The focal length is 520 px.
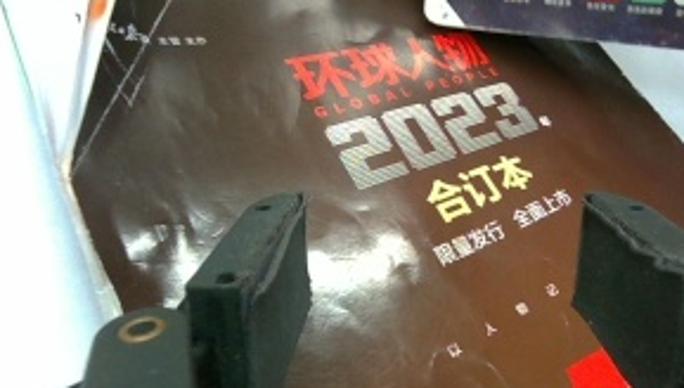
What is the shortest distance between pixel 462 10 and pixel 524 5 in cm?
2.3

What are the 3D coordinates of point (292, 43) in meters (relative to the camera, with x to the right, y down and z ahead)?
(-0.015, -0.048, 0.168)

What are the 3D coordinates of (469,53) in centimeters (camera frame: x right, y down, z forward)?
(4.9, -5.4, 19.1)

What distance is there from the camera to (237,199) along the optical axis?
135mm

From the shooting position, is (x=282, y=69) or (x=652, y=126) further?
(x=652, y=126)

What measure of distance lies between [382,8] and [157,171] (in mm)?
103

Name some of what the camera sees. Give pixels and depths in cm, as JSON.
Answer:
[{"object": "glossy magazine", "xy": [375, 263], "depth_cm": 13.7}]

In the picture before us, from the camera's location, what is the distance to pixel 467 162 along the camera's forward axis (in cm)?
16.3

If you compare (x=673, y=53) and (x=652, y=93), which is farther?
(x=673, y=53)

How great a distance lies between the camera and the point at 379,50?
0.177 metres

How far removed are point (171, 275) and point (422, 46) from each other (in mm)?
118

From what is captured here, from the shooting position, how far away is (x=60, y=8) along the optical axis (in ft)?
0.423

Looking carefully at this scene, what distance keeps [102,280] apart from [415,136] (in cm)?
9.6

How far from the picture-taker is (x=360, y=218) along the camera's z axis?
0.143m

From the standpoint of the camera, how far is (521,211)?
159 mm

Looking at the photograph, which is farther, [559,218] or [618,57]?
[618,57]

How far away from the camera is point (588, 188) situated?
17.2 cm

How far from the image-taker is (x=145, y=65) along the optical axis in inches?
5.71
